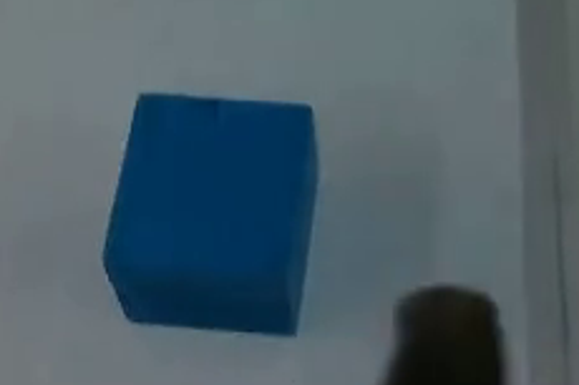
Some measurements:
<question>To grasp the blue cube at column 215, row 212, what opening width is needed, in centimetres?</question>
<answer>5.3</answer>
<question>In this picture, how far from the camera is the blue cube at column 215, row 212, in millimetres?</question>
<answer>402</answer>
